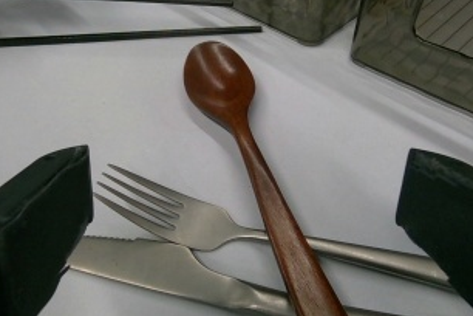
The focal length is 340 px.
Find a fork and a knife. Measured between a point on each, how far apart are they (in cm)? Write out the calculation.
Fork: at (186, 214), depth ≈ 15.8 cm
Knife: at (153, 265), depth ≈ 14.3 cm
Offset in the image plane ≈ 2.2 cm
Depth offset = 15.8 − 14.3 = 1.5 cm
Distance = √(offset in the image plane² + depth offset²) = √(2.2² + 1.5²) = 2.7 cm
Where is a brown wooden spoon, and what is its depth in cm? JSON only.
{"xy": [218, 78], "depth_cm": 19.2}
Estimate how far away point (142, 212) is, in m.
0.162
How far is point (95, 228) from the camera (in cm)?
16.0
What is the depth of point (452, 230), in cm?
7.3
